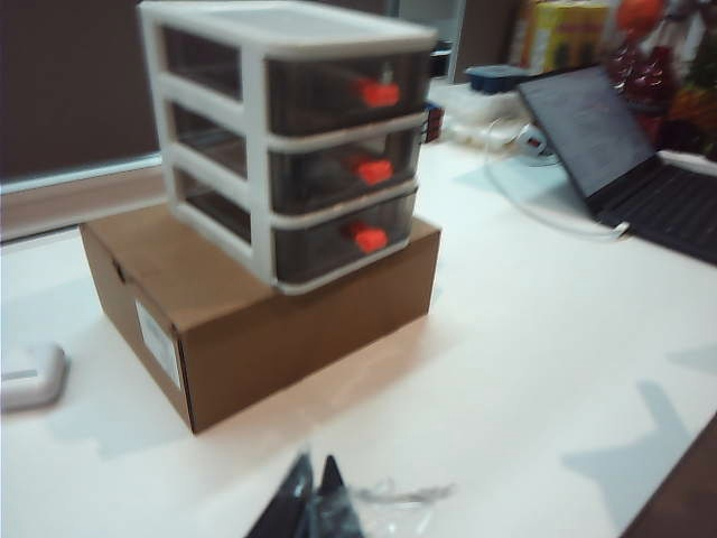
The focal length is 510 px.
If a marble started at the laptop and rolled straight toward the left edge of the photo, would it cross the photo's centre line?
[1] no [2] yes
[2] yes
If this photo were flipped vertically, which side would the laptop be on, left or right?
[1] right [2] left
[1] right
